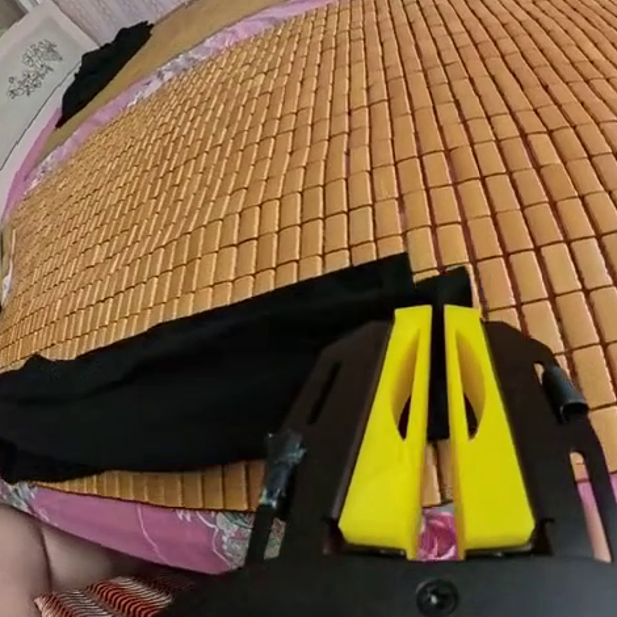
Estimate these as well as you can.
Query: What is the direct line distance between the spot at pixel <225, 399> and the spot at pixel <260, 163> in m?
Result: 0.285m
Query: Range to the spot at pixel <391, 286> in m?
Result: 0.284m
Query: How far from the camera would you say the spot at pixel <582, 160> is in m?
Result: 0.244m
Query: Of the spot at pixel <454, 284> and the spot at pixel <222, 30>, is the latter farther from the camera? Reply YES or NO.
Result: YES
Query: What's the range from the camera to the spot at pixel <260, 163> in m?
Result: 0.450m
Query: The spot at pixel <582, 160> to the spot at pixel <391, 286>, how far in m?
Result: 0.207m
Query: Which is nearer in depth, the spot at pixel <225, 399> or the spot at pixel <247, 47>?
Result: The spot at pixel <225, 399>
